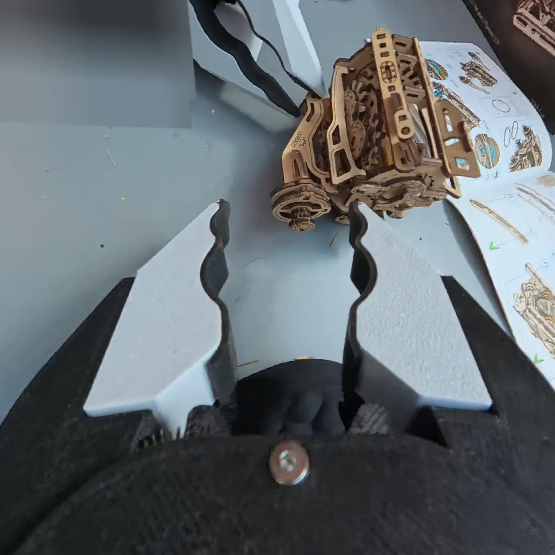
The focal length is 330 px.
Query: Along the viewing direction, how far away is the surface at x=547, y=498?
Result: It's about 0.053 m away.
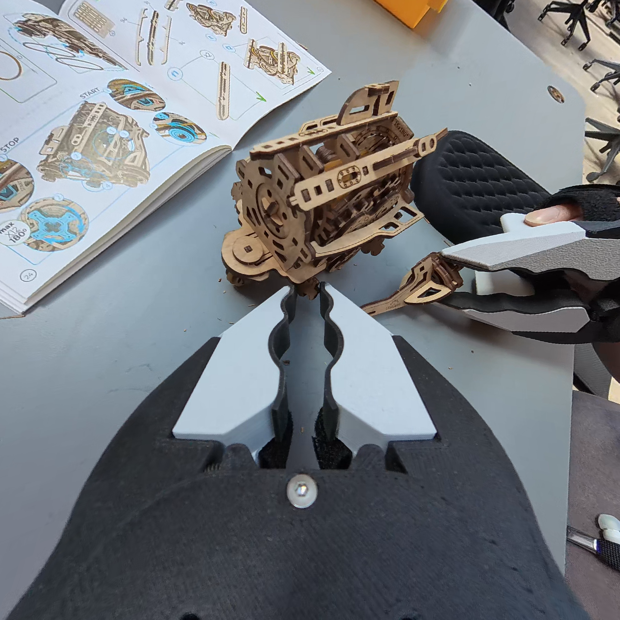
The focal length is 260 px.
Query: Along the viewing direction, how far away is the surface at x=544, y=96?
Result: It's about 0.386 m away.
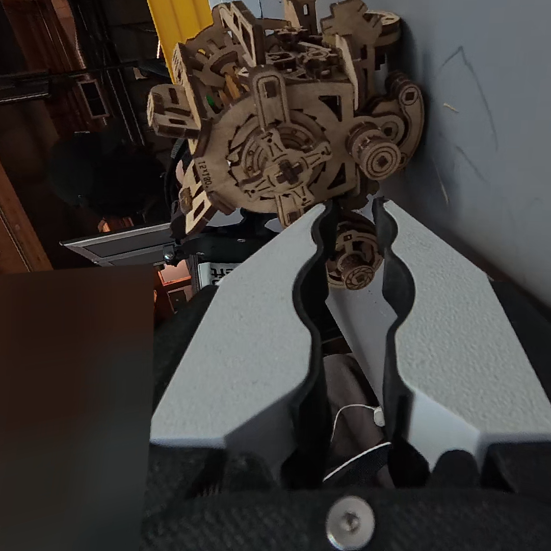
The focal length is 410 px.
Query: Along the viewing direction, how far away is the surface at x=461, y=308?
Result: It's about 0.082 m away.
